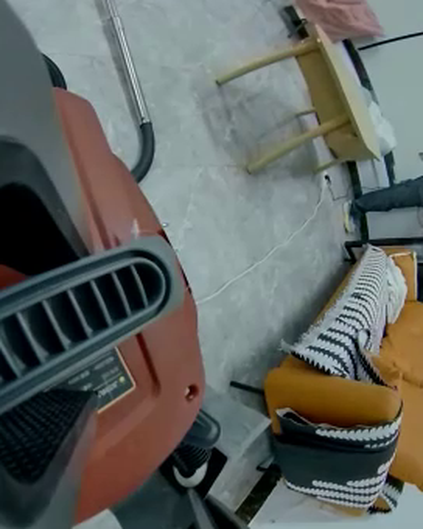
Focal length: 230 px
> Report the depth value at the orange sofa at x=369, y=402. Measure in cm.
Roughly 44.9 centimetres.
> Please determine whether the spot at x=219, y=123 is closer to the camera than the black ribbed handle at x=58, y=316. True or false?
False.
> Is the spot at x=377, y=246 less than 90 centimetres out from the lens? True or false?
False.
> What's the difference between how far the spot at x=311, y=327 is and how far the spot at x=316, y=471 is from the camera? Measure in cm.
Roughly 30.3 centimetres.
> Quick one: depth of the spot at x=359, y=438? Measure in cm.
Roughly 43.0 centimetres.
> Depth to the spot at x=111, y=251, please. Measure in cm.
Roughly 8.0 centimetres.
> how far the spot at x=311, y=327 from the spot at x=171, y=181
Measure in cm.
Roughly 69.7 centimetres.
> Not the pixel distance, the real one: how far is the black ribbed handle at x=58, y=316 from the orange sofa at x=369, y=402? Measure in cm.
Roughly 66.2 centimetres.
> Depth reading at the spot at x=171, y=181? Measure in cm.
Roughly 71.9 centimetres.
